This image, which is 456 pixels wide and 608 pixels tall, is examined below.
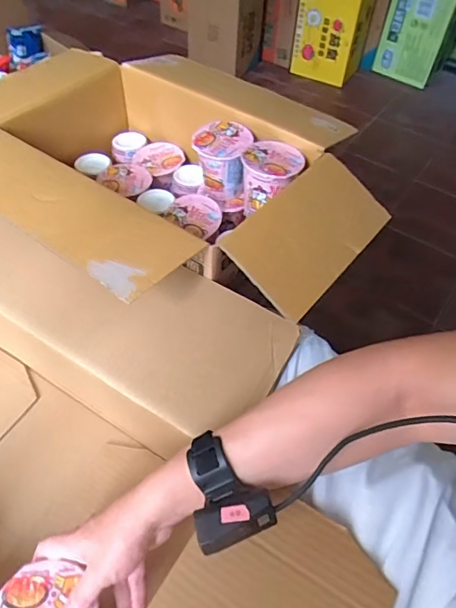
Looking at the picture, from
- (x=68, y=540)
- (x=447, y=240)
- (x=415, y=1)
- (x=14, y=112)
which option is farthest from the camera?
(x=415, y=1)

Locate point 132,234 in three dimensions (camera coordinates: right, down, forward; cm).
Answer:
(-11.5, -8.4, 56.8)

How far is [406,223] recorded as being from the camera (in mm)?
1714

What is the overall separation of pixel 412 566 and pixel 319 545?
0.267 feet

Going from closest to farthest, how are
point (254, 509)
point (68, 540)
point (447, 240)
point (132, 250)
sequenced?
1. point (254, 509)
2. point (68, 540)
3. point (132, 250)
4. point (447, 240)

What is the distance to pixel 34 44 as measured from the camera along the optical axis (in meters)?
1.691

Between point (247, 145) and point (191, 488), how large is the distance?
532 millimetres

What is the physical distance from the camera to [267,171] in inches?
28.08

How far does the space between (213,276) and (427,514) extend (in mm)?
351

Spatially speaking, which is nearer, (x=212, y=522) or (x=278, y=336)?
(x=212, y=522)

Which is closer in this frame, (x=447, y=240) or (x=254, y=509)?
(x=254, y=509)

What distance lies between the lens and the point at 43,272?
0.614 metres

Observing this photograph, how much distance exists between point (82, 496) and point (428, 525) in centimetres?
42.3

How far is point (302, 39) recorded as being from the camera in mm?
2247

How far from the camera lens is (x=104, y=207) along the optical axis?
588 millimetres

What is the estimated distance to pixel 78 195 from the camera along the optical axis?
0.603m

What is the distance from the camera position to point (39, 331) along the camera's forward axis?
0.589 metres

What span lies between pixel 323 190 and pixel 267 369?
0.267m

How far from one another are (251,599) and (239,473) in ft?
0.352

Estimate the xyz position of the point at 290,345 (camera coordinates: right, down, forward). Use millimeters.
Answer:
(75, 49, 585)

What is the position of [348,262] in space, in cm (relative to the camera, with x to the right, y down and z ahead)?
(16.5, -5.8, 65.9)

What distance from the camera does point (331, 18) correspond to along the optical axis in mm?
2086

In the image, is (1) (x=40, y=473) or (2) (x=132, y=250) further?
(1) (x=40, y=473)
